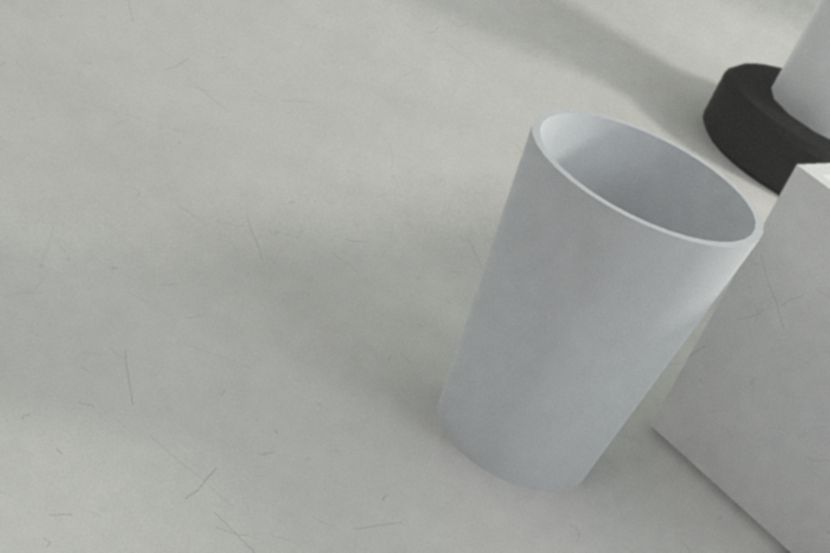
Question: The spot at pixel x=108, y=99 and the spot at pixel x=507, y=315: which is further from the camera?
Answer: spot at pixel x=108, y=99

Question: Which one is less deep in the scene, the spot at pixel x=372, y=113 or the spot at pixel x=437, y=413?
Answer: spot at pixel x=437, y=413

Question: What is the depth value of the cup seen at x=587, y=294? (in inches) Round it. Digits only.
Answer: 21

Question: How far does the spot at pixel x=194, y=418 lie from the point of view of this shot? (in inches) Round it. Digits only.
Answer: 21

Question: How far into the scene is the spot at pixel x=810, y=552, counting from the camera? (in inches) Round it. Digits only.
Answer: 24

